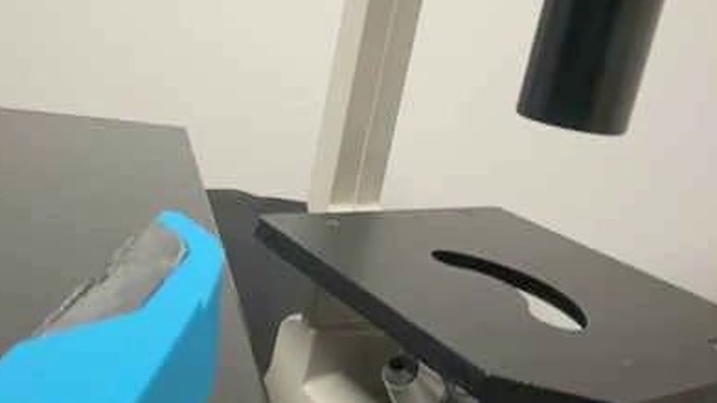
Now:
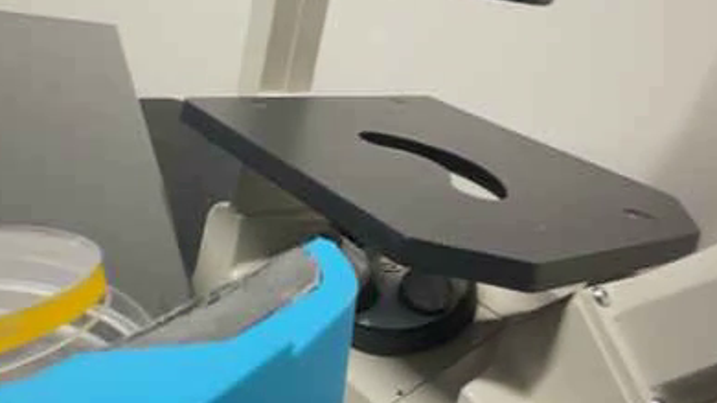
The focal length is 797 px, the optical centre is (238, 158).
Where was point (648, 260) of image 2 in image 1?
out of view
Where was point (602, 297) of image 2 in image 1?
out of view
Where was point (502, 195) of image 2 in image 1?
[583, 324]
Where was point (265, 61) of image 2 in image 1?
[335, 180]
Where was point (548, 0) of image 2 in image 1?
[621, 130]
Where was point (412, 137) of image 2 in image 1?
[485, 256]
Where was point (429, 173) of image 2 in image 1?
[505, 298]
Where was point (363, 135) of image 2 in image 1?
[436, 254]
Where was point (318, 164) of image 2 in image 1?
[394, 289]
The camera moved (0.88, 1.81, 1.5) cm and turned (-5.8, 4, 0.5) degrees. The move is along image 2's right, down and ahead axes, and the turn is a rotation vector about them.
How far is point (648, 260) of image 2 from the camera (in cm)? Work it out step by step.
Same point in image 1: out of view, so can't triangulate
Estimated depth ≈ 31.6 cm
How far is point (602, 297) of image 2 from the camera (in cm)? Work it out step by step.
Same point in image 1: out of view, so can't triangulate
Estimated depth ≈ 29.1 cm
